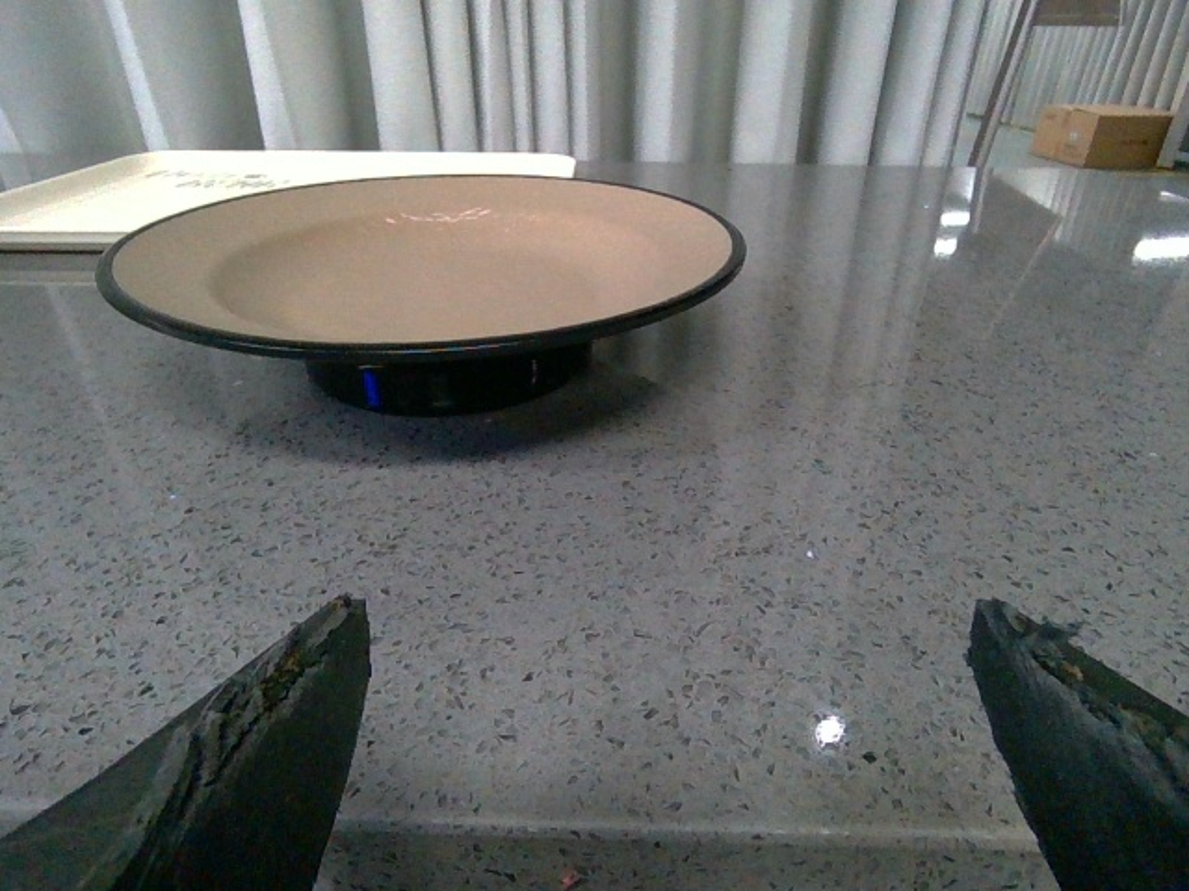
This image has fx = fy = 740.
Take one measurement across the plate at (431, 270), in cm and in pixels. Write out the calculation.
Actual size ≈ 19.5 cm
Edge pixels: (107, 299), (738, 269)
Size in pixels = √((738 - 107)² + (299 - 269)²) = 632 px
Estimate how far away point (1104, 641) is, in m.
0.163
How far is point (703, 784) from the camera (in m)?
0.132
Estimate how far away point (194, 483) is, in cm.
21.5
